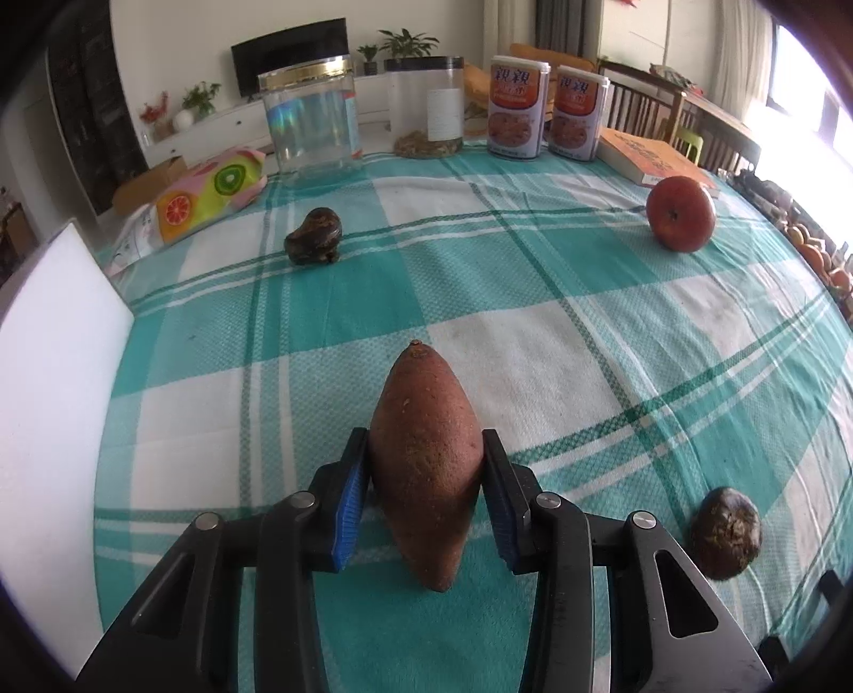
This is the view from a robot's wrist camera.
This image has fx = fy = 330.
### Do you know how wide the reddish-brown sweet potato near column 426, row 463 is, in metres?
About 0.036 metres.

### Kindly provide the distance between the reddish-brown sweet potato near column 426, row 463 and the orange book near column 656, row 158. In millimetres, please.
Best guess: 492 millimetres.

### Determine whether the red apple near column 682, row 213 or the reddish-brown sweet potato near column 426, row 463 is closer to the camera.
It looks like the reddish-brown sweet potato is nearer.

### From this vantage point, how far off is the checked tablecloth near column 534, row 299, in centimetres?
Maybe 17.9 centimetres.

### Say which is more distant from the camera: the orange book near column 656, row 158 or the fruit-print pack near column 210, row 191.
My answer is the orange book.

